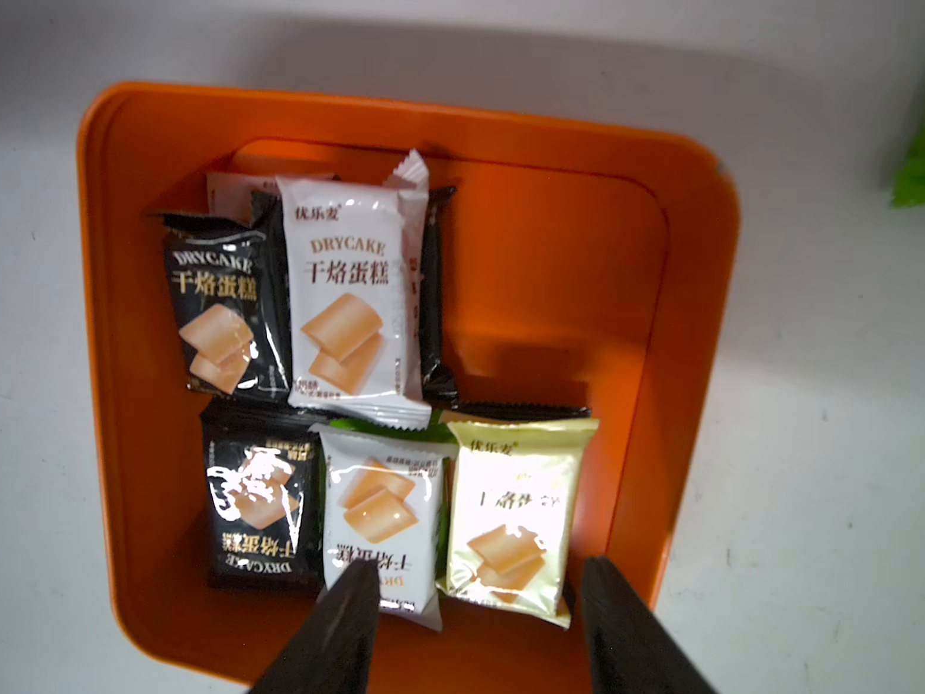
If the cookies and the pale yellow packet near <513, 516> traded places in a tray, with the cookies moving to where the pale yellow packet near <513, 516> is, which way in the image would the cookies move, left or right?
Right.
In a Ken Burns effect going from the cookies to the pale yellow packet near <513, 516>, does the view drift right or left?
Right.
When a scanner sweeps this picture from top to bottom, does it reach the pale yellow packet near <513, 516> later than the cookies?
Yes.
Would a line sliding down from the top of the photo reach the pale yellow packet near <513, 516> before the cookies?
No.
